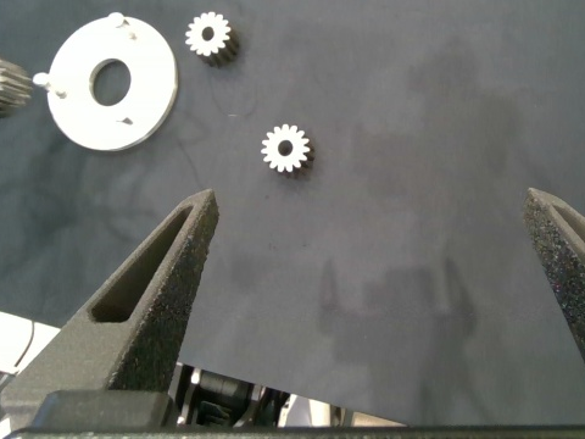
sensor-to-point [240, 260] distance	15 inches
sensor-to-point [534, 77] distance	13 inches
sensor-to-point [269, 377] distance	14 inches
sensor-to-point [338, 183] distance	14 inches
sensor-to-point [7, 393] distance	3 inches
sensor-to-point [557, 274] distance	4 inches
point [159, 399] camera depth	3 inches
